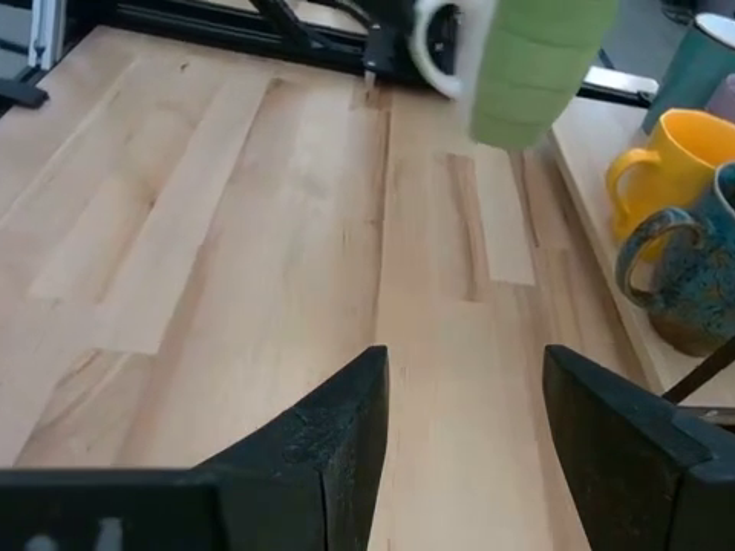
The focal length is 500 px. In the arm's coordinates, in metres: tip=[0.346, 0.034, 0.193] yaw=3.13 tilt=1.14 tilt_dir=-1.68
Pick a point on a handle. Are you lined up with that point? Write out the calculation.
Handle: pixel (671, 219)
Where the gripper would land if it went straight down: below the image
Gap right in the image ≈ 0.145 m
Gap up in the image ≈ 0.159 m
Image right, in the arm's axes = (cos(yaw), sin(yaw)) = (cos(3.13), sin(3.13)) = (-1.000, 0.012)
Image up, in the arm's axes = (-sin(yaw), cos(yaw)) = (-0.012, -1.000)
Move = gap right · image right + gap up · image up = 0.145 · (-1.000, 0.012) + 0.159 · (-0.012, -1.000) = (-0.147, -0.157) m
New position = tip + move = (0.346, 0.034) + (-0.147, -0.157) = (0.199, -0.123) m
Distance to move = √((-0.147)² + (-0.157)²) = 0.215 m
Lined up (within 0.02 m)? 0.215 ≥ 0.02, so no
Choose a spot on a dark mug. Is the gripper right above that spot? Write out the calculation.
Dark mug: pixel (720, 291)
Where the gripper would land if it went straight down: below the image
Gap right in the image ≈ 0.188 m
Gap up in the image ≈ 0.137 m
Image right, in the arm's axes = (cos(yaw), sin(yaw)) = (cos(3.13), sin(3.13)) = (-1.000, 0.012)
Image up, in the arm's axes = (-sin(yaw), cos(yaw)) = (-0.012, -1.000)
Move = gap right · image right + gap up · image up = 0.188 · (-1.000, 0.012) + 0.137 · (-0.012, -1.000) = (-0.190, -0.135) m
New position = tip + move = (0.346, 0.034) + (-0.190, -0.135) = (0.156, -0.101) m
Distance to move = √((-0.190)² + (-0.135)²) = 0.233 m
Lined up (within 0.02 m)? 0.233 ≥ 0.02, so no
